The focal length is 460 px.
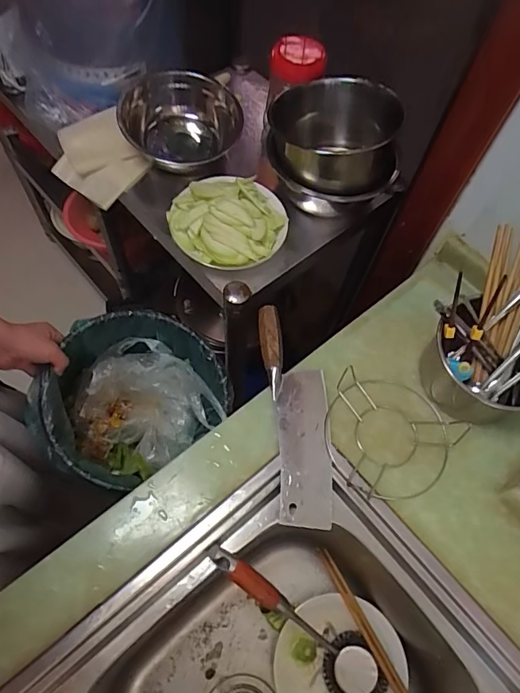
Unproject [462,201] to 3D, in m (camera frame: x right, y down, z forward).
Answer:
(0.300, -0.215, 0.687)

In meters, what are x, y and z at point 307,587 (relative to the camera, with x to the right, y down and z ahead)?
(0.070, 0.359, 0.688)

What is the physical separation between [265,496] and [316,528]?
0.07 m

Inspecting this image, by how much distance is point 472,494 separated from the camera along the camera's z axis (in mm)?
565

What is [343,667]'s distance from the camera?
61.6cm

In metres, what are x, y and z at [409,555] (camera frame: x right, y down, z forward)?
(0.173, 0.242, 0.536)

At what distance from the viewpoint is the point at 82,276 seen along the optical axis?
170.9 cm

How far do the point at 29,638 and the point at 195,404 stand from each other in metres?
0.32

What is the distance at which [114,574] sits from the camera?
1.659 ft

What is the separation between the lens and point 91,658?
47.7cm

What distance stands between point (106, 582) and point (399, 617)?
40.3cm

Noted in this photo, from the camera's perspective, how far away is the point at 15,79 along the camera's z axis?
2.970ft

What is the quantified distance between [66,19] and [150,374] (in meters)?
0.62

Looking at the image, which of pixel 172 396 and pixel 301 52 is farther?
pixel 301 52

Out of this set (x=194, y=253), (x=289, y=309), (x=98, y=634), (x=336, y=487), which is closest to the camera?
(x=98, y=634)

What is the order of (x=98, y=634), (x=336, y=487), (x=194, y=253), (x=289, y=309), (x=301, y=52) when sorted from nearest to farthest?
1. (x=98, y=634)
2. (x=336, y=487)
3. (x=194, y=253)
4. (x=301, y=52)
5. (x=289, y=309)

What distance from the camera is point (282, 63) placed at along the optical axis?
2.620ft

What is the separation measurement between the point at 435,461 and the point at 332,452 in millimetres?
128

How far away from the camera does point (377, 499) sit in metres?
0.55

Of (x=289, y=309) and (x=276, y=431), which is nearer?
(x=276, y=431)

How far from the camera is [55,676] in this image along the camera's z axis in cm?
46.3

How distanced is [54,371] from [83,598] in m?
0.27
